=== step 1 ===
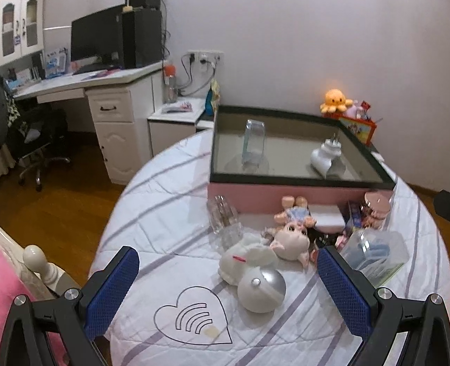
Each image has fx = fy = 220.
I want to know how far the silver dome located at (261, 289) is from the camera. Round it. Looks like 16 cm.
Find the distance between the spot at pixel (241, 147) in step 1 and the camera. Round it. About 40 cm.
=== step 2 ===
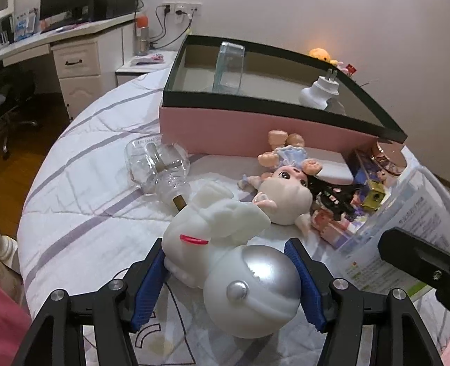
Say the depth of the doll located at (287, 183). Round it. Close to 14 cm.
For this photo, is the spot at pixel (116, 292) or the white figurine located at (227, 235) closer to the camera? The spot at pixel (116, 292), by the look of it.
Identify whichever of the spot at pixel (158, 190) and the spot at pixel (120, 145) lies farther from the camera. The spot at pixel (120, 145), it's more distant.
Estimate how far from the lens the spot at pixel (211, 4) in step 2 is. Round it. Approximately 95 cm.
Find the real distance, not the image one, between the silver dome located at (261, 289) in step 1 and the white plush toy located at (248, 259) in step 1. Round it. ~3 cm
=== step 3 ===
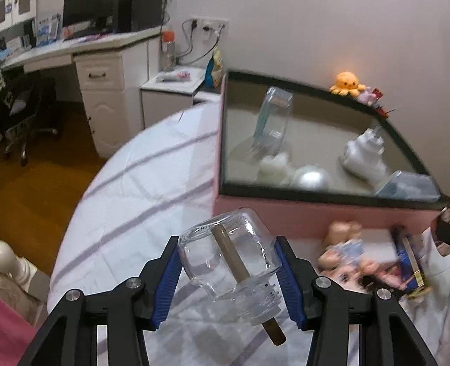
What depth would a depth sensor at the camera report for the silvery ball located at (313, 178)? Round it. The silvery ball located at (313, 178) sits about 16 cm away.
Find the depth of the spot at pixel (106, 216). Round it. Roughly 16 cm from the viewpoint.
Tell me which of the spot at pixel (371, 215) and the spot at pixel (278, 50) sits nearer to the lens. The closer one is the spot at pixel (371, 215).
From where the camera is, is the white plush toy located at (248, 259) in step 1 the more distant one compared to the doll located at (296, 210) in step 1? No
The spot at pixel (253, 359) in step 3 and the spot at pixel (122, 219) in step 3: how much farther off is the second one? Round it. Just about 6 cm.
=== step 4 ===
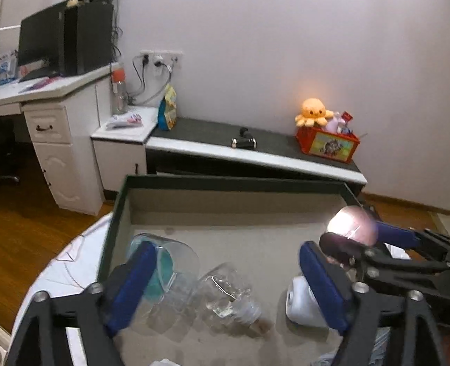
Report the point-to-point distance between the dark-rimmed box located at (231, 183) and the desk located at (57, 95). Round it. They're about 84 cm apart.
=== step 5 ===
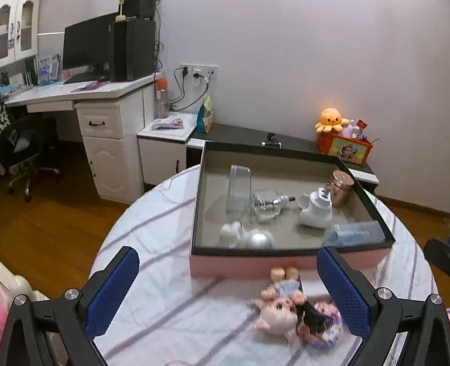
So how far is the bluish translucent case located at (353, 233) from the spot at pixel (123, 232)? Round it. It comes to 31 cm.
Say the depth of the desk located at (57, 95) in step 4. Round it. About 60 cm.
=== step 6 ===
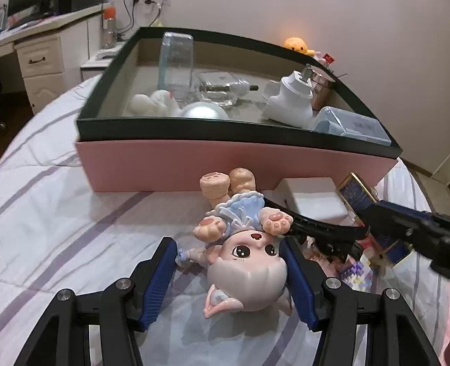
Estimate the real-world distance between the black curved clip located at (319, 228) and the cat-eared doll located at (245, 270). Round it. roughly 6 cm
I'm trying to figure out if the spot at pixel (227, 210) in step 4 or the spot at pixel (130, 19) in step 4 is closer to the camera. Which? The spot at pixel (227, 210) in step 4 is nearer the lens.
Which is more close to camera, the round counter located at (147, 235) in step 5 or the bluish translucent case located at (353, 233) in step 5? The bluish translucent case is in front.
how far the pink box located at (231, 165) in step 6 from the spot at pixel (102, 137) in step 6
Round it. Roughly 8 cm.
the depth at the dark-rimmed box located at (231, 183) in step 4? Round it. 24 cm or so.
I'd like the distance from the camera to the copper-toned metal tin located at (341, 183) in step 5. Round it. Looks like 34 cm.
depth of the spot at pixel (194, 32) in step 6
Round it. 25 cm from the camera.
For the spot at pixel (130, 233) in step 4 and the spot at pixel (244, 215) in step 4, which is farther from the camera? Looks like the spot at pixel (244, 215) in step 4.
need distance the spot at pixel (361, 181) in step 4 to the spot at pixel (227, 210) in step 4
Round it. Straight line: 105 cm.
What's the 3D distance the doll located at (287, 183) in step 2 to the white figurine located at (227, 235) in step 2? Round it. Around 7 cm.
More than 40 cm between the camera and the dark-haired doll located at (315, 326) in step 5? No
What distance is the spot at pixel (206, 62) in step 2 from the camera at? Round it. Somewhere near 33 cm.
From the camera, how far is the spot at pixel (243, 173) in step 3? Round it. Close to 22 cm.
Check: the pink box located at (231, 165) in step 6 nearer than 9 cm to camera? No
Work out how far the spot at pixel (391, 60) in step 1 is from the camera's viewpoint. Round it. That's 97 cm.
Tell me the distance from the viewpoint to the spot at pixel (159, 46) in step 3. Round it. About 103 cm.
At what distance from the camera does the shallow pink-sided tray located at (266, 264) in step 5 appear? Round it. Looks like 22 cm.
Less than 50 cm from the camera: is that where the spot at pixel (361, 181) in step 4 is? No
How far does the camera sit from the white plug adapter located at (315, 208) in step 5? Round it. Around 30 cm.
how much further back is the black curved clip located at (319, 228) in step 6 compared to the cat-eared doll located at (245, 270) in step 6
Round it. 3 cm behind.
